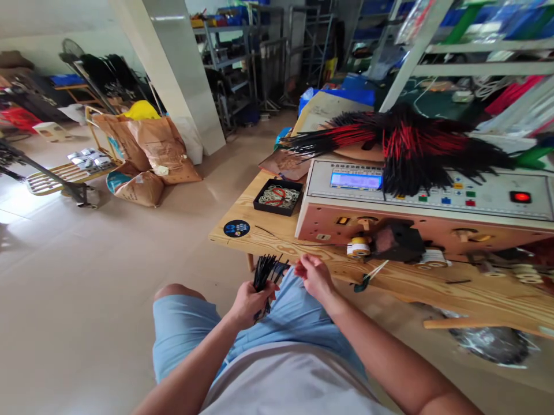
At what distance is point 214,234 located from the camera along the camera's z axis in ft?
2.094

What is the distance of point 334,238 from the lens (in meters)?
0.547

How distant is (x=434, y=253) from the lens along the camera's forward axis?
44.6cm

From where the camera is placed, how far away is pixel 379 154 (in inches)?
16.82

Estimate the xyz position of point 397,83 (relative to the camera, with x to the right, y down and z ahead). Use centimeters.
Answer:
(36.3, -49.9, 60.5)

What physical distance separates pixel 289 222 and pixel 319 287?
333 millimetres

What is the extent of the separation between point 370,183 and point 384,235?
0.152 metres

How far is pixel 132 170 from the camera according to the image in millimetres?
1850

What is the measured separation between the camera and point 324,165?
443mm

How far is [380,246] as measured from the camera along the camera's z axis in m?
0.407

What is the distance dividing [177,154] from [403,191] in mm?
1826

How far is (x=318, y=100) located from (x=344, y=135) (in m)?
0.756

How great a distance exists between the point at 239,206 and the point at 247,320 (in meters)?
0.504

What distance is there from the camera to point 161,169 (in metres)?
1.677

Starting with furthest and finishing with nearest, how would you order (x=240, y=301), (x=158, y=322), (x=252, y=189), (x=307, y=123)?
(x=307, y=123) > (x=252, y=189) > (x=158, y=322) > (x=240, y=301)

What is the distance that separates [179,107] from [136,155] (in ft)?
2.537

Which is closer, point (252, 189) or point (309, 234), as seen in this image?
point (309, 234)

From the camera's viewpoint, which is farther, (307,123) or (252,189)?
(307,123)

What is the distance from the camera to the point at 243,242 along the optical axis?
0.619m

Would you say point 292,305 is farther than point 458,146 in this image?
Yes

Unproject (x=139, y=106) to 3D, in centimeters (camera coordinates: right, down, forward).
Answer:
(-138.7, -135.2, 173.7)

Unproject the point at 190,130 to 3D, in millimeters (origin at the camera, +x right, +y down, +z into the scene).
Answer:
(-913, -1081, 1869)

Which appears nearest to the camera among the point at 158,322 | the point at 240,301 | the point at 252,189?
the point at 240,301
